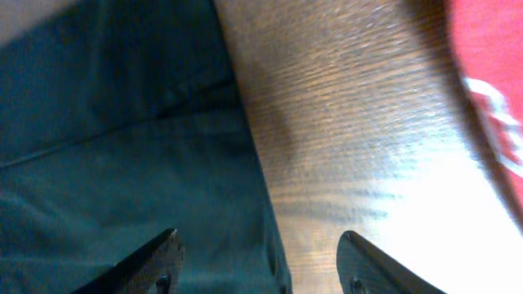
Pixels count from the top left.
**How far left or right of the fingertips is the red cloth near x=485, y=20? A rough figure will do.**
right by 7 centimeters

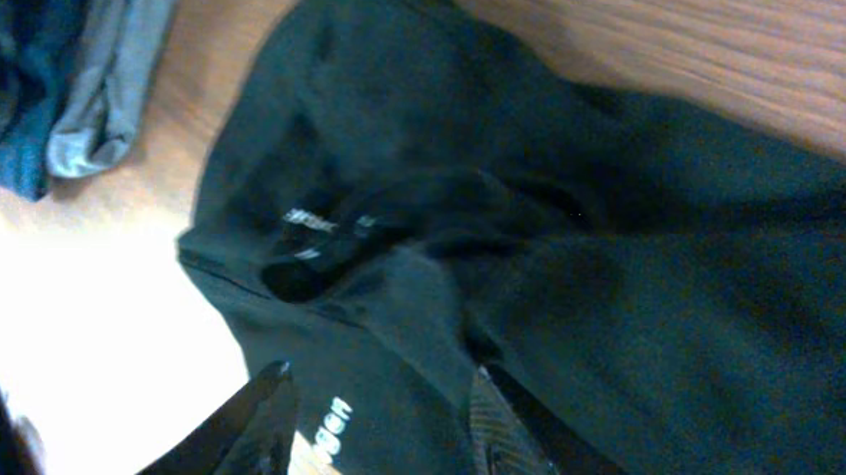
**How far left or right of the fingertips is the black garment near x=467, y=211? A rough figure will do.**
right by 3 centimeters

